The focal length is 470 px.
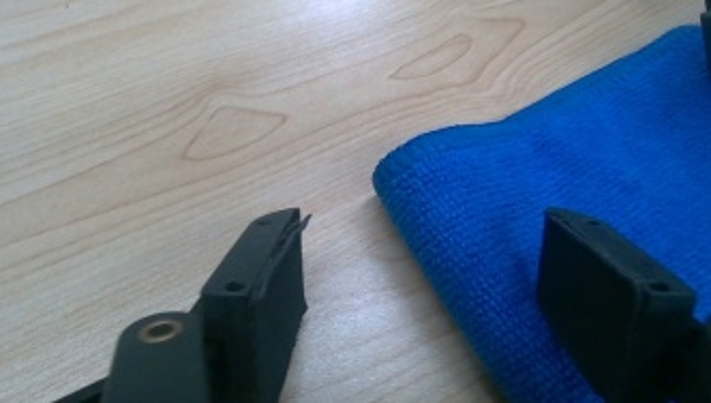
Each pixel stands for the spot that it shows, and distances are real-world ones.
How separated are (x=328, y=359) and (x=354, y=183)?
0.048 meters

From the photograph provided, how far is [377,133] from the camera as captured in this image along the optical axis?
140mm

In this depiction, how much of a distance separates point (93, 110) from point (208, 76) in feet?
0.109

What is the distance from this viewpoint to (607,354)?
0.232 ft

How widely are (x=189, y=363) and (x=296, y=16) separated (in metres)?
0.131

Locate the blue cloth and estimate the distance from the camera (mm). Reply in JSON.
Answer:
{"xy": [669, 161], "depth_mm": 133}

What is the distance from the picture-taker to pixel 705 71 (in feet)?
0.508

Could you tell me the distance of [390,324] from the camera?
4.45 inches

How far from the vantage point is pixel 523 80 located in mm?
158

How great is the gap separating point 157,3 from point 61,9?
0.028 metres

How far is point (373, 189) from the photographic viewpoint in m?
0.131

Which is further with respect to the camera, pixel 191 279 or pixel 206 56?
pixel 206 56

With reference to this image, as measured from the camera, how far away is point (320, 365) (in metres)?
0.107

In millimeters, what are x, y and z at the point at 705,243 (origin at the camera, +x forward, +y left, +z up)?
(111, -87, -10)

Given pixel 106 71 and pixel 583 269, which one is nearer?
pixel 583 269

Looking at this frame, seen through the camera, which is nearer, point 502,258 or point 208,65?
point 502,258

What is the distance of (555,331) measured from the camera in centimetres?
8.6

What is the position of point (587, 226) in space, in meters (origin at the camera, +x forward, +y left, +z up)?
(0.084, -0.043, -0.005)
